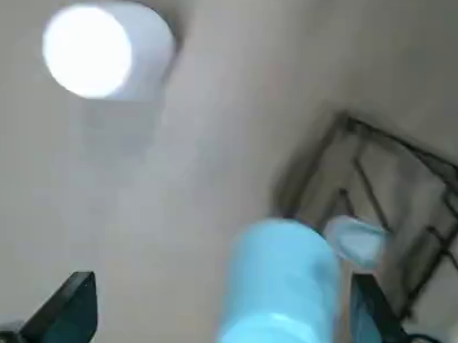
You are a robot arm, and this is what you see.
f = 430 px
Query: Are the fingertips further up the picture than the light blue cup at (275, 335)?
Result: yes
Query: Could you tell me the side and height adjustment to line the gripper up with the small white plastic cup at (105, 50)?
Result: left: 0.083 m, then up: 0.092 m
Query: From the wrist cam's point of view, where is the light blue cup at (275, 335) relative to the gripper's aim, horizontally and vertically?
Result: right: 0.020 m, then down: 0.049 m
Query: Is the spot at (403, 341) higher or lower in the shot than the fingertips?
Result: lower
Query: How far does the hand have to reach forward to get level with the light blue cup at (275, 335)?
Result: about 0.045 m
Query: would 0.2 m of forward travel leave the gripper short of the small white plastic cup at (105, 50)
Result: no
